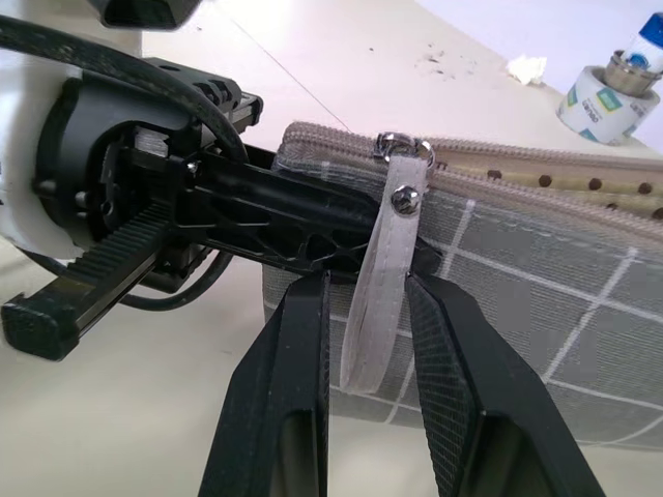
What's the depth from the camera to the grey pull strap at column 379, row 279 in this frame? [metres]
0.103 metres.
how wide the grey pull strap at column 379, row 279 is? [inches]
0.4 inches.
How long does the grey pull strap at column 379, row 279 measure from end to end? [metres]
0.066 metres.
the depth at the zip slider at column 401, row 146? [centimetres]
10.3 centimetres.
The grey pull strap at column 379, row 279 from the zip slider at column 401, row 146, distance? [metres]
0.034 metres.
